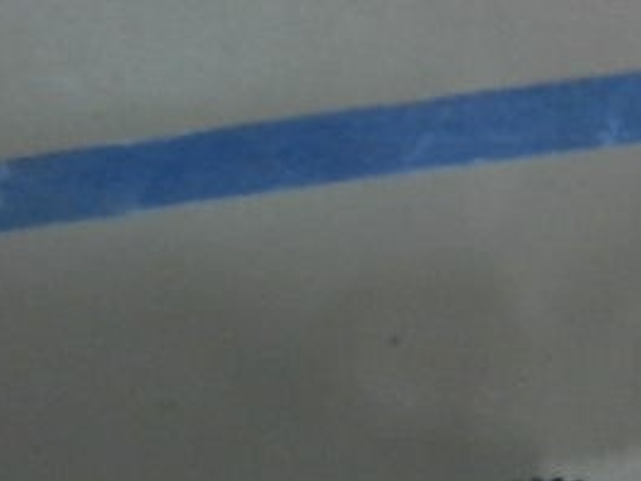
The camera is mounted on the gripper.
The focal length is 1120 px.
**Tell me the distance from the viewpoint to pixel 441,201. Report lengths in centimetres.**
about 16 centimetres

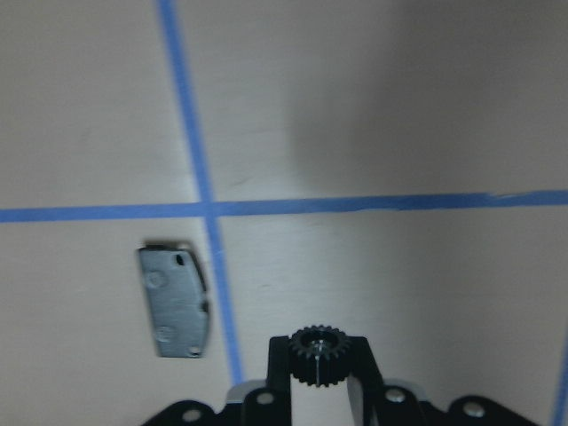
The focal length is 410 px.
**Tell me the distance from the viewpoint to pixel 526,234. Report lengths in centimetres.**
about 26 centimetres

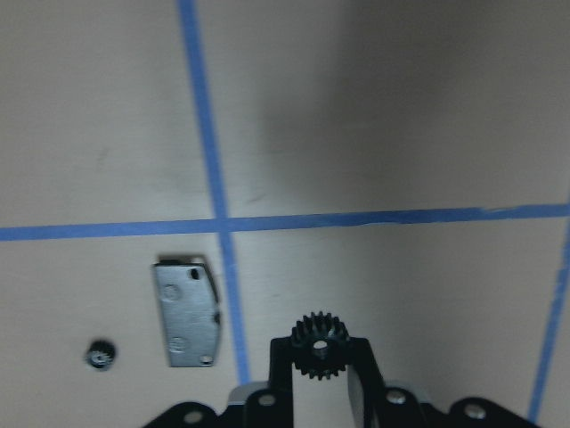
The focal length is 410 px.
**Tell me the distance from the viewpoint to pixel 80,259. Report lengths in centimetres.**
about 29 centimetres

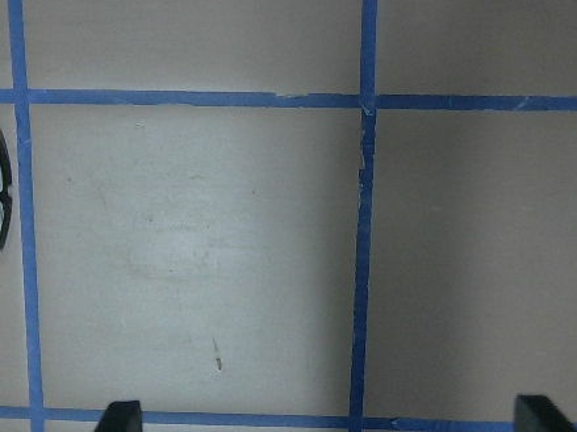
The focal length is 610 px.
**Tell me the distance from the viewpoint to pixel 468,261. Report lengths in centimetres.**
about 44 centimetres

